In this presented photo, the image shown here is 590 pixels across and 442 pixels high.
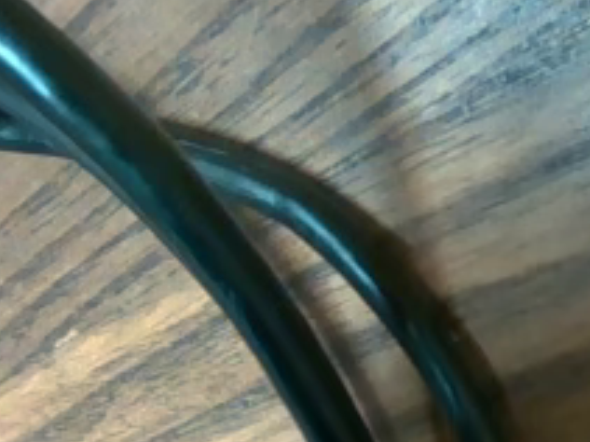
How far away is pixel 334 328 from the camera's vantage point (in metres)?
0.093

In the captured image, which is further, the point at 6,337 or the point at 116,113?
the point at 6,337

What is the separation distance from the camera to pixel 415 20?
78 mm

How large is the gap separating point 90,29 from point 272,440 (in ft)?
0.155

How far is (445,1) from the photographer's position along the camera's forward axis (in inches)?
3.01

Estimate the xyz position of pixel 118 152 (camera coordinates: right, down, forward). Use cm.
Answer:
(-1.4, -0.5, 7.8)

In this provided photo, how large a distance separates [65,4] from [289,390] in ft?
0.145

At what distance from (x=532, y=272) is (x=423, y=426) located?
0.070 ft

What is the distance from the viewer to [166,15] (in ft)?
0.296

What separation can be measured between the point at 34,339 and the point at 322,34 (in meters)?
0.055

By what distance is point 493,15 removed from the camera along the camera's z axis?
7.5cm

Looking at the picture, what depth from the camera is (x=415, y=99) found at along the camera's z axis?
3.18 inches

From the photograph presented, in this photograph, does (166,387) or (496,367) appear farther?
(166,387)

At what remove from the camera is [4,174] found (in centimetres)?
10.7

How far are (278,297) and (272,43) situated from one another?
2.3cm

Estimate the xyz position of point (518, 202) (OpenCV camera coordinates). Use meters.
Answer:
(0.020, -0.002, 0.079)

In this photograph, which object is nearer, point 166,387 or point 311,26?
point 311,26

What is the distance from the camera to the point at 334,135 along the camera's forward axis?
0.086 meters

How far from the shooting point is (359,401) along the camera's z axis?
0.308 ft

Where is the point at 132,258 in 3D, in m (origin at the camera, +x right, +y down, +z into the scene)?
(-0.017, 0.004, 0.103)
